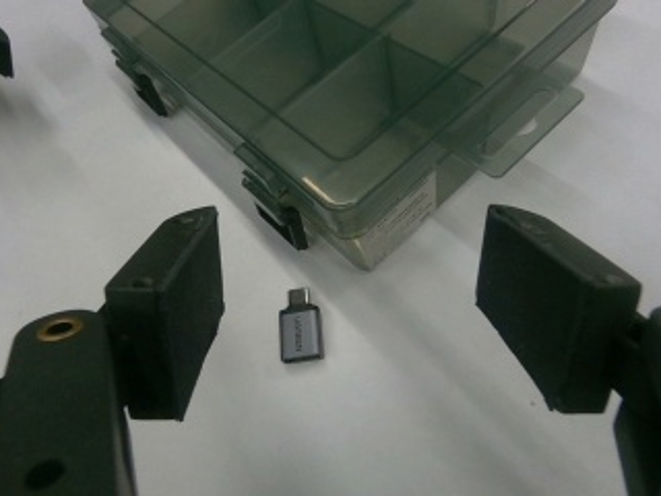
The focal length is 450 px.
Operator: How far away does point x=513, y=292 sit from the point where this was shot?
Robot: About 9.3 cm
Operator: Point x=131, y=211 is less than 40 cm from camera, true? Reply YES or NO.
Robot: YES
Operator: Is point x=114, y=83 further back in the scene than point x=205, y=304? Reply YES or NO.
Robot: YES
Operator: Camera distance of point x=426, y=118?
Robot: About 13.9 cm
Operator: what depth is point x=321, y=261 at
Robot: About 17.6 cm
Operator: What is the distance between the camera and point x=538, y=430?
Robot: About 13.3 cm
